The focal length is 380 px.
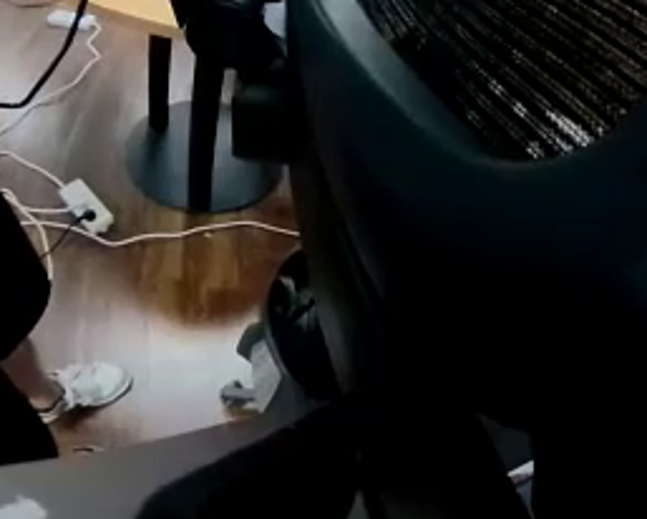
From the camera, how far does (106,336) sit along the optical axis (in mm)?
994

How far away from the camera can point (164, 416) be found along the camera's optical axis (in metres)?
0.94

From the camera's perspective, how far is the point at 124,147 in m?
1.29

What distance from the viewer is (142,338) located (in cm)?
101.1

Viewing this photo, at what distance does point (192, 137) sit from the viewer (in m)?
1.04

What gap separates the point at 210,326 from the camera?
107.3cm

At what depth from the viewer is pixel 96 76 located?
1428 millimetres

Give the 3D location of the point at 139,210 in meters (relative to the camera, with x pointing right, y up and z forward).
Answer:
(-0.575, 0.141, 1.193)

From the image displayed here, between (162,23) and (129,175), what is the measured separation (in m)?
0.74

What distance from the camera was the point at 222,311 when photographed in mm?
1102

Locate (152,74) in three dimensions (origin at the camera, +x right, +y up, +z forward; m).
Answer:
(-0.592, 0.584, 1.191)

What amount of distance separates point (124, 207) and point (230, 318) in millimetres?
485

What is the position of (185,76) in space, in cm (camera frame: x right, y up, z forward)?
(-61.3, 73.9, 153.1)

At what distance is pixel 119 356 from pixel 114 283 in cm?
20.1

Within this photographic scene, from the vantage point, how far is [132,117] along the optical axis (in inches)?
54.04
